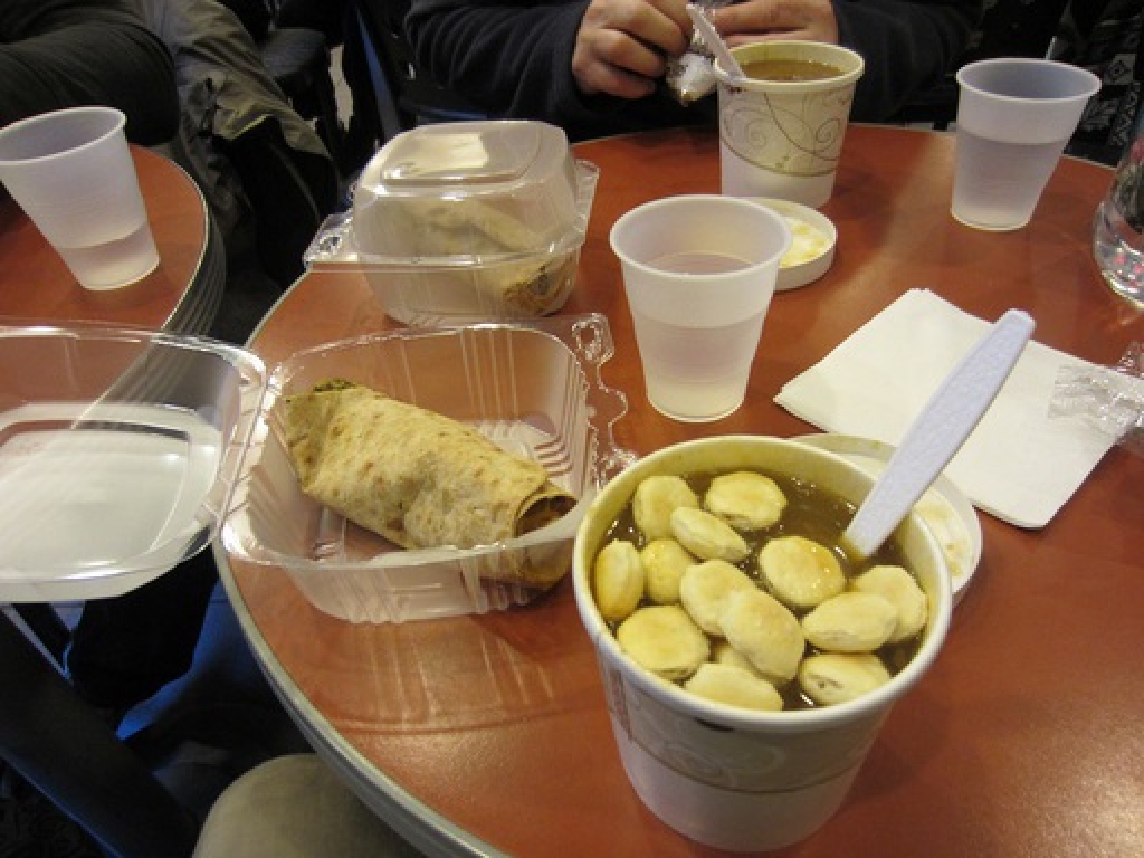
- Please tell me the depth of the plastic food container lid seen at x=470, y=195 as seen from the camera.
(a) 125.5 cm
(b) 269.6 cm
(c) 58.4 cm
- (c) 58.4 cm
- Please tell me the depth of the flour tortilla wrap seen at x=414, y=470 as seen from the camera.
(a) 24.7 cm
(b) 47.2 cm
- (b) 47.2 cm
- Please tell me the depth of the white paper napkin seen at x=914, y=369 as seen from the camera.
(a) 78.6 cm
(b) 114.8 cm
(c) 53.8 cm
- (c) 53.8 cm
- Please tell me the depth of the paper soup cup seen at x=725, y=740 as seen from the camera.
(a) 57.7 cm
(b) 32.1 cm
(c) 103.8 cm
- (b) 32.1 cm
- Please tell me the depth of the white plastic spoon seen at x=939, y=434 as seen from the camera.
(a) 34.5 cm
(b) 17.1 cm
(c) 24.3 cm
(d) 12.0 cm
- (a) 34.5 cm
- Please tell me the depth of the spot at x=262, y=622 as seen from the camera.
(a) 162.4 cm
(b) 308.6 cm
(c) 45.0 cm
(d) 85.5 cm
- (c) 45.0 cm
